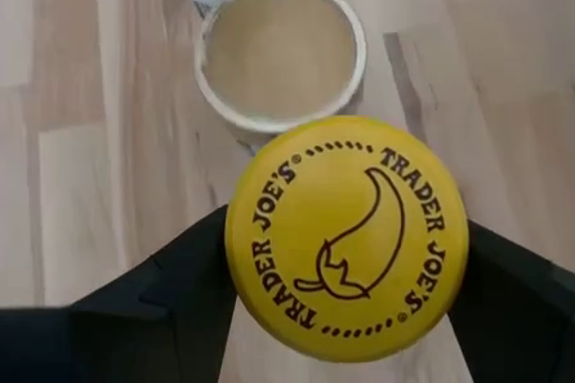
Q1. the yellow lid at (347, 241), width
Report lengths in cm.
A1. ~4.7 cm

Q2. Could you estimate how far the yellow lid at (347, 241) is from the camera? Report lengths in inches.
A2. ~3.1 in

